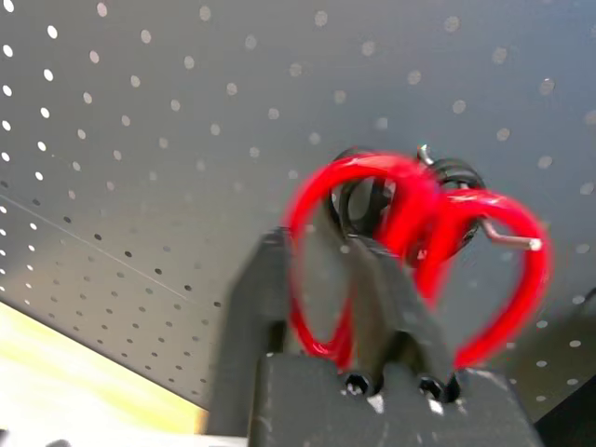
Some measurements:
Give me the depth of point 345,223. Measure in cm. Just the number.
17.0

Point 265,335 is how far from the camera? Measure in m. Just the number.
0.076

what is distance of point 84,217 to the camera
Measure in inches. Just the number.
10.1

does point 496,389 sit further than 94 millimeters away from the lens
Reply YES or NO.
NO

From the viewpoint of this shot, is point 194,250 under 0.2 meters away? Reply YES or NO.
NO

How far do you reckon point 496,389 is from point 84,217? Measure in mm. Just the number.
267

